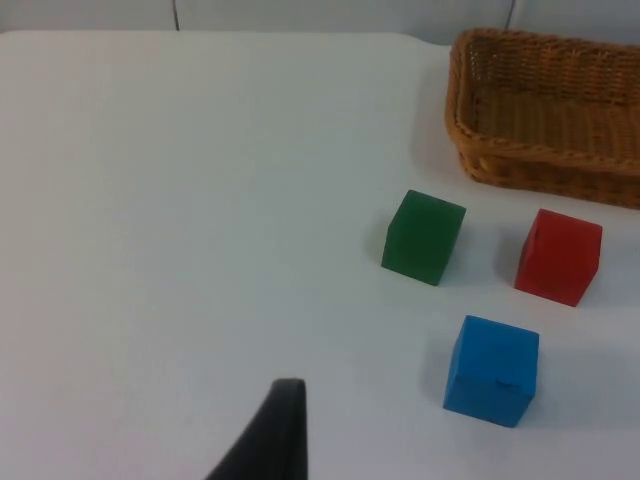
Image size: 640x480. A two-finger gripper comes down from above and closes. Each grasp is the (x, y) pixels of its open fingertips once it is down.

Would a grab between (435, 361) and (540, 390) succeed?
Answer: Yes

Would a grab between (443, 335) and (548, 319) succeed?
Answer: No

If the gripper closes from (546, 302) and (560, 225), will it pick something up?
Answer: Yes

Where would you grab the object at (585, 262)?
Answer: [[510, 248], [600, 275]]

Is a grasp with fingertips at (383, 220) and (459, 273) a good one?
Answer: Yes

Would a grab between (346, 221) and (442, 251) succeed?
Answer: No

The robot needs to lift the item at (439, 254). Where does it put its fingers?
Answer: [[381, 228], [464, 258]]

